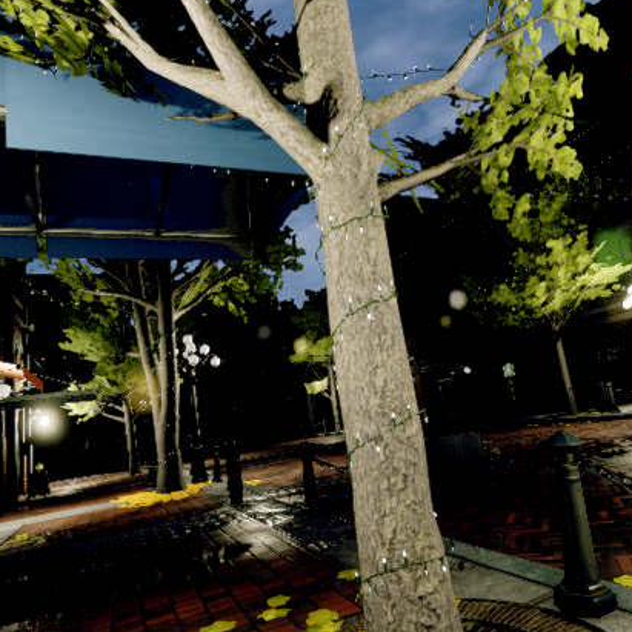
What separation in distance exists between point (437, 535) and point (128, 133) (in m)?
3.07

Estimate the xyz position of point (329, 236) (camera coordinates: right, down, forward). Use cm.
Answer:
(8, -36, 223)

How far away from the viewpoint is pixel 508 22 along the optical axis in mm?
3008

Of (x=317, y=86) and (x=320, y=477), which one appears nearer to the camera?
(x=317, y=86)

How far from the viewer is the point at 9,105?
319cm

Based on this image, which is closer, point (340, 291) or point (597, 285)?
point (340, 291)

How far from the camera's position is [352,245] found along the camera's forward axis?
7.15ft

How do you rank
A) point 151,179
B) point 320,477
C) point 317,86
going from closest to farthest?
1. point 317,86
2. point 151,179
3. point 320,477

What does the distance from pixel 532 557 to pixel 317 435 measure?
101 feet

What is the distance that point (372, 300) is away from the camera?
211 cm

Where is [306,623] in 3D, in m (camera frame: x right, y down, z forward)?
(-0.04, 1.80, 2.86)

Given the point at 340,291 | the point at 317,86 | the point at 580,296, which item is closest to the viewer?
the point at 340,291

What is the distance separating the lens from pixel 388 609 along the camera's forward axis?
5.98 ft

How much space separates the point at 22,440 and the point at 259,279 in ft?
40.3

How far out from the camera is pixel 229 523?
20.7 ft

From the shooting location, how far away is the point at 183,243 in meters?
5.37

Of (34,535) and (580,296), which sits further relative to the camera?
(580,296)

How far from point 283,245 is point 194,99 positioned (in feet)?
30.9

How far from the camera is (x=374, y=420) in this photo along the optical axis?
1.99 m

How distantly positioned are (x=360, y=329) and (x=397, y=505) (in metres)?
0.72

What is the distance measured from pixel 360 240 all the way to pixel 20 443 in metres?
20.5

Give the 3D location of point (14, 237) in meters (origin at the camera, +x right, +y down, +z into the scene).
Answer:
(-2.71, -0.71, 4.84)

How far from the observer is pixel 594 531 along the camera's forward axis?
3893mm
